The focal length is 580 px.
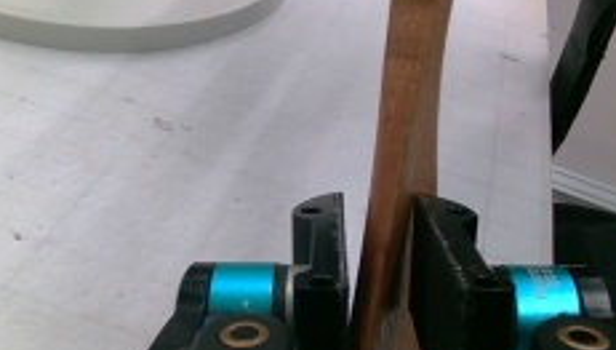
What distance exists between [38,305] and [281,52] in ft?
0.56

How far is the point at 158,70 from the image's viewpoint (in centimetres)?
26.5

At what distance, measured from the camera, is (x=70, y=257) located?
186mm

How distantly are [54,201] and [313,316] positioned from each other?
0.500ft

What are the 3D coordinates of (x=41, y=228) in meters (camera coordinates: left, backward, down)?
(0.088, -0.193, 0.018)

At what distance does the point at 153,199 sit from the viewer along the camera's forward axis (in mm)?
210

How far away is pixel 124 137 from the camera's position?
0.755 feet

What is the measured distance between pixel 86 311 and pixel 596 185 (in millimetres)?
1156

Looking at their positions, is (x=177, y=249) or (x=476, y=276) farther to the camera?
(x=177, y=249)

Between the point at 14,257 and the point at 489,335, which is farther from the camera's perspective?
the point at 14,257

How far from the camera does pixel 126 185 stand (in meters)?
0.21

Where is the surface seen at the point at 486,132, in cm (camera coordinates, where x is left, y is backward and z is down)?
(-8.5, -27.3, -2.0)

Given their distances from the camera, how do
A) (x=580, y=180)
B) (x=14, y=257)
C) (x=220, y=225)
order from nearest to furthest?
1. (x=14, y=257)
2. (x=220, y=225)
3. (x=580, y=180)

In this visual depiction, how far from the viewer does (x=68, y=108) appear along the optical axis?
0.24m

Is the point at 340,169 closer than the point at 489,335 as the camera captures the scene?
No

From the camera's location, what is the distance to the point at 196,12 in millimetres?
284

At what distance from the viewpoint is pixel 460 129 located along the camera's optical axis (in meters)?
0.27

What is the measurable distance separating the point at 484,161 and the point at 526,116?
5.0 cm

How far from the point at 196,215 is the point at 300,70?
0.11 meters

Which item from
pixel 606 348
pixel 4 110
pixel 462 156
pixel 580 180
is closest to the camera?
pixel 606 348

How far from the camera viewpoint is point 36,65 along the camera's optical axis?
0.832 ft

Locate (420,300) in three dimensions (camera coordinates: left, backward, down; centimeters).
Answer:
(-1.8, -9.3, 2.1)

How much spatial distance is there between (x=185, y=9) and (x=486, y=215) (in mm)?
170
